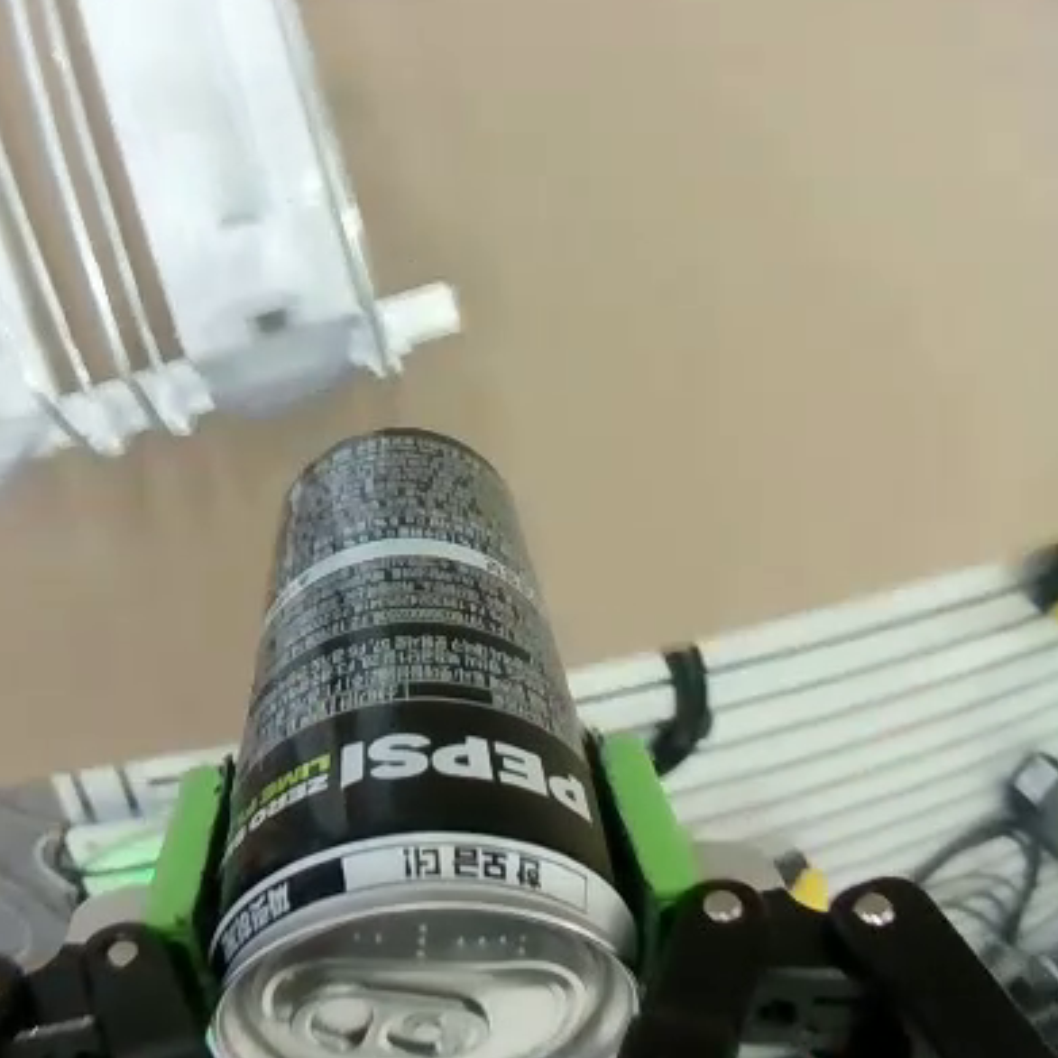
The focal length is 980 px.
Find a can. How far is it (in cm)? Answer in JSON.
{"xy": [423, 940], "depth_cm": 10.1}
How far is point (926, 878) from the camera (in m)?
0.69
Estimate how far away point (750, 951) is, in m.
0.10
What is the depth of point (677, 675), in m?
0.59
